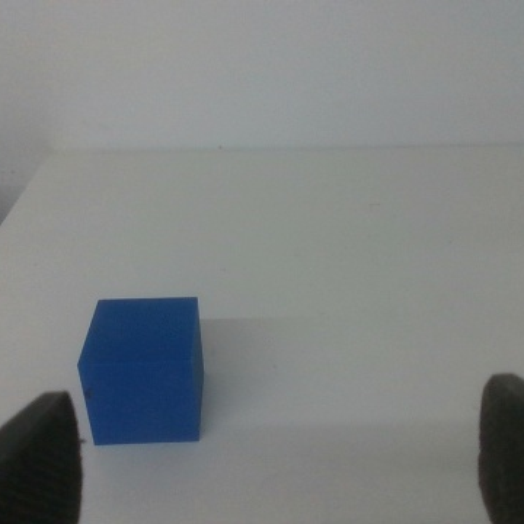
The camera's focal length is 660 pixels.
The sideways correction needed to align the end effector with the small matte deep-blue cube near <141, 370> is 6.0 centimetres left.
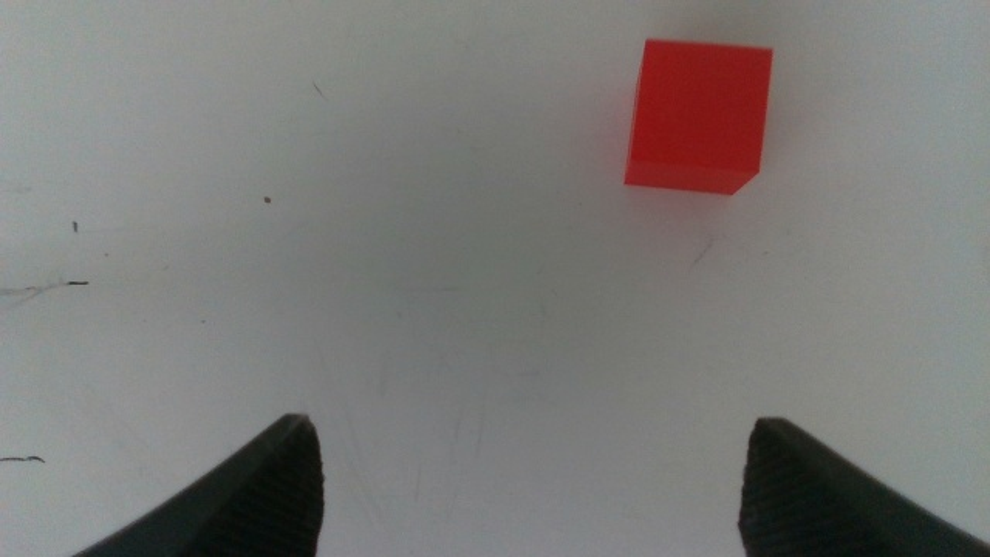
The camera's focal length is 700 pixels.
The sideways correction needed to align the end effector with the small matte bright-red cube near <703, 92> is 7.3 centimetres right.
